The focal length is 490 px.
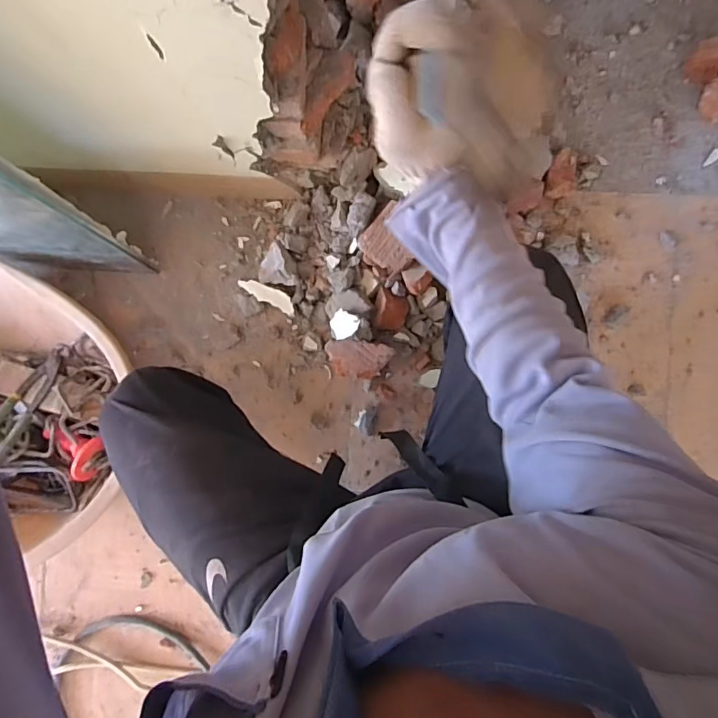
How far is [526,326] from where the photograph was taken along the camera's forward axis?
1.232ft

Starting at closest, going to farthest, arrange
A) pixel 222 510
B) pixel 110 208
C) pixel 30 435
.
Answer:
pixel 222 510, pixel 30 435, pixel 110 208

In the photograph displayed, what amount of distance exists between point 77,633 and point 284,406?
0.51 meters

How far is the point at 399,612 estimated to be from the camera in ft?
0.83

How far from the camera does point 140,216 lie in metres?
0.80

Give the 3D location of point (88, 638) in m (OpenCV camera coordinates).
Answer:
(-0.444, 0.458, 0.803)

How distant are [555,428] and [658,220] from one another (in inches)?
23.36

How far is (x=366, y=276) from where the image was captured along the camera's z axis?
2.479 ft

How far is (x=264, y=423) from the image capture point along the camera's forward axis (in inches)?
31.40

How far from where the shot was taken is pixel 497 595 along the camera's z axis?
23.2 centimetres

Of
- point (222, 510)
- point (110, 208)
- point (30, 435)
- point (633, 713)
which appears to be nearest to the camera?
point (633, 713)

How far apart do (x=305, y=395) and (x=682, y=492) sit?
59.8 centimetres

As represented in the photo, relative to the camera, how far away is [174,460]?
51.3 cm

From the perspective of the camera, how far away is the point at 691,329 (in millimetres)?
767

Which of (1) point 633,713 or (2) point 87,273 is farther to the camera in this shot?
(2) point 87,273

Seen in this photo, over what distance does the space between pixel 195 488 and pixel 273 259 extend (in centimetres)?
37.3

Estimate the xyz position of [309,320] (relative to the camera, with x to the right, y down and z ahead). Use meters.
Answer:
(-0.080, -0.061, 0.786)

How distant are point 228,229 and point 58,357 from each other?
323 millimetres

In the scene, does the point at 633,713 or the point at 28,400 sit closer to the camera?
the point at 633,713

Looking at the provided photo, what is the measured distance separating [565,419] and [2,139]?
2.550 feet

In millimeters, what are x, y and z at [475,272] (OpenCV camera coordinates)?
(91, -67, 380)

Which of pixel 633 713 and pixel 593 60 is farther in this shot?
pixel 593 60

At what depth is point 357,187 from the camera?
27.53 inches
